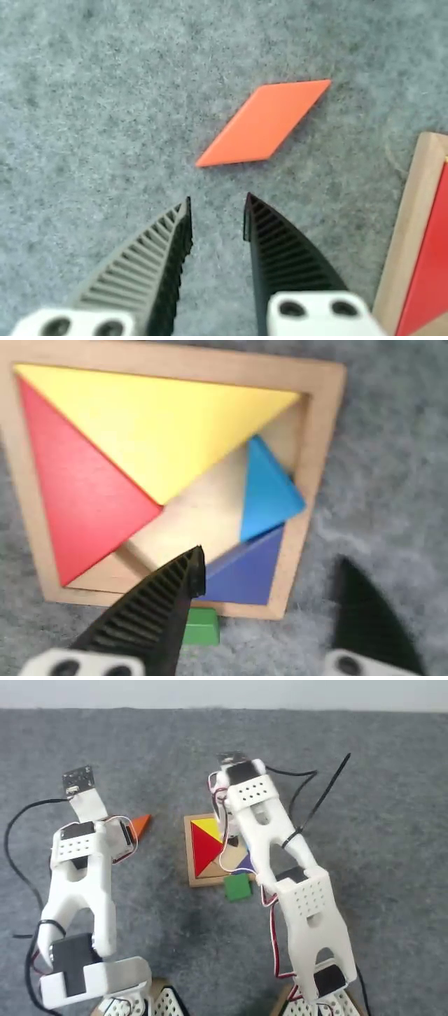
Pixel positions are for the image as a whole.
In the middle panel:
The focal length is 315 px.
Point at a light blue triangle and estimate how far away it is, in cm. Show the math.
Pixel: (266, 491)
Opposite edges: (245, 488), (299, 492)
Span in the image = √((299 − 245)² + (492 − 488)²) = 54 px
True span ≈ 2.4 cm
Depth = focal length × true span / span in the image = 315 × 2.4 / 54 = 14.0 cm
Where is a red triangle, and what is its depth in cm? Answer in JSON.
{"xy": [76, 494], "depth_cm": 14.6}
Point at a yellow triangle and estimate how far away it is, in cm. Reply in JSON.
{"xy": [161, 431], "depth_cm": 13.3}
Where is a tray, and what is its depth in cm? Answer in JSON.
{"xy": [319, 445], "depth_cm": 13.1}
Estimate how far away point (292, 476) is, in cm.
14.3
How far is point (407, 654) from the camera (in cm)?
7.7
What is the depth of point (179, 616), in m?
0.103
